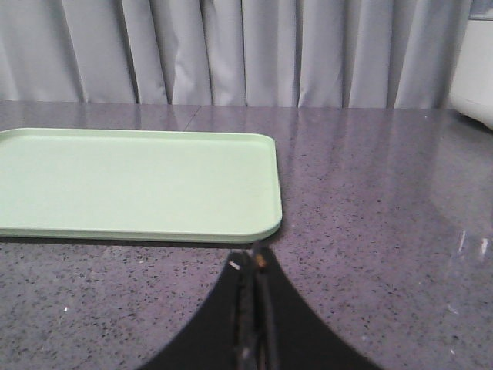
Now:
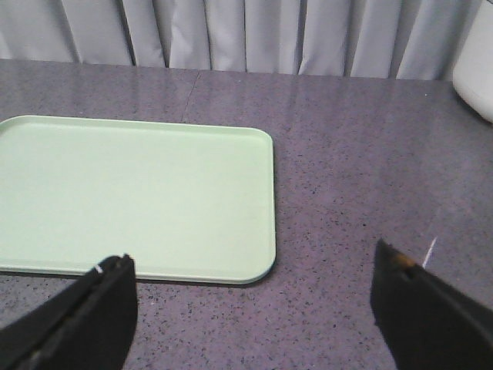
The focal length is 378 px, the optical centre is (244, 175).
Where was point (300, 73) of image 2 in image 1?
[300, 106]
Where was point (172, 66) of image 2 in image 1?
[174, 103]
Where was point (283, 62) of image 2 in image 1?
[282, 96]
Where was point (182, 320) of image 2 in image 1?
[175, 275]
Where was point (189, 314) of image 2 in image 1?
[184, 270]
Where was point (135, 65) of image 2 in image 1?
[138, 102]
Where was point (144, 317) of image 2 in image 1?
[130, 274]
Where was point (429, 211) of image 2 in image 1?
[448, 190]
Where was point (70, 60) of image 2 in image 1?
[76, 100]
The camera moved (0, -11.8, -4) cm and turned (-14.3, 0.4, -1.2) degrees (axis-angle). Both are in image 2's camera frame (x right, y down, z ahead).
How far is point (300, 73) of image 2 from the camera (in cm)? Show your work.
In image 1: (300, 106)
Lens distortion: small
Without the rotation = (300, 106) rotated by (14.3, -0.4, 1.2) degrees = (304, 3)
Shift in y = 3 - 73 = -70 px
Pixels from centre = 3 - 175 = -172 px
Depth = (focal length · move down - pixels from centre · move ahead) / shift = (378 · (-11.8) - (-172) · (-4)) / (-70) = (-4460.4 - 688) / (-70) = -5148.4 / (-70) = 73.5 cm
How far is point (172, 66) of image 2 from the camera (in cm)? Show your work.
In image 1: (174, 103)
Lens distortion: small
Without the rotation = (174, 103) rotated by (14.3, -0.4, 1.2) degrees = (168, -4)
Shift in y = -4 - 66 = -70 px
Pixels from centre = -4 - 175 = -179 px
Depth = (focal length · move down - pixels from centre · move ahead) / shift = (378 · (-11.8) - (-179) · (-4)) / (-70) = (-4460.4 - 716) / (-70) = -5176.4 / (-70) = 73.9 cm
